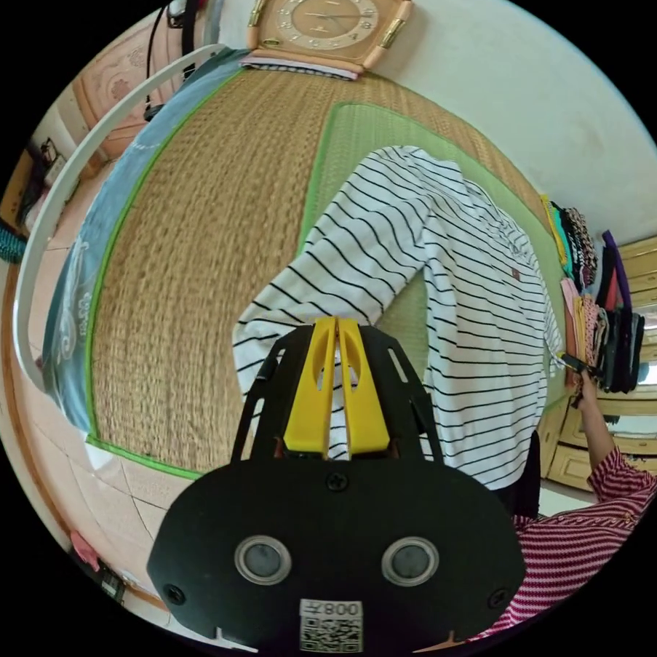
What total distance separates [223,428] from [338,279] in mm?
201

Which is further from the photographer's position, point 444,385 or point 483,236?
point 483,236

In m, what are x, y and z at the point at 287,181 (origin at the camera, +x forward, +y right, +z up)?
(0.229, -0.056, 0.194)

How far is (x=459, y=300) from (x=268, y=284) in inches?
10.54

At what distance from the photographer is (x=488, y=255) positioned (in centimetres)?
31.7

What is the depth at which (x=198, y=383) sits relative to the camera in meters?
0.185

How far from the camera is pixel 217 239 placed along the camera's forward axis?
20.2 cm

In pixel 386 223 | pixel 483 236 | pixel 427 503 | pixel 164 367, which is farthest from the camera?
pixel 483 236

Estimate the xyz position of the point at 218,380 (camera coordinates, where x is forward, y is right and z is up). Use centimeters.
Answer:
(19.0, -11.3, -5.2)

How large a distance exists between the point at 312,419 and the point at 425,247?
26.7 centimetres

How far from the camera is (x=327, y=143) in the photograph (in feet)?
0.814

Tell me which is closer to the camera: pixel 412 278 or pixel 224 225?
pixel 224 225

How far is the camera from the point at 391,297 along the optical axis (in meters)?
0.232

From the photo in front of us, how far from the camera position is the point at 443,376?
0.240 metres

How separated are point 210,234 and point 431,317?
291 millimetres

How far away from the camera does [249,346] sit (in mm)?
186

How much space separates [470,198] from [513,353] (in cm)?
33.9

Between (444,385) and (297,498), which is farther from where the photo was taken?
(444,385)

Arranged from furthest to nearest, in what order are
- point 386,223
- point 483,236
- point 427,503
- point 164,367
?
point 483,236 → point 386,223 → point 164,367 → point 427,503

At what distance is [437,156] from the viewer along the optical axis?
0.312m

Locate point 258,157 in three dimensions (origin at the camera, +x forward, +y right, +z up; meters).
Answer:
(0.220, -0.101, 0.239)

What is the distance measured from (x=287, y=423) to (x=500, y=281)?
0.453m

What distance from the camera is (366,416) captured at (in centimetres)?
6.9
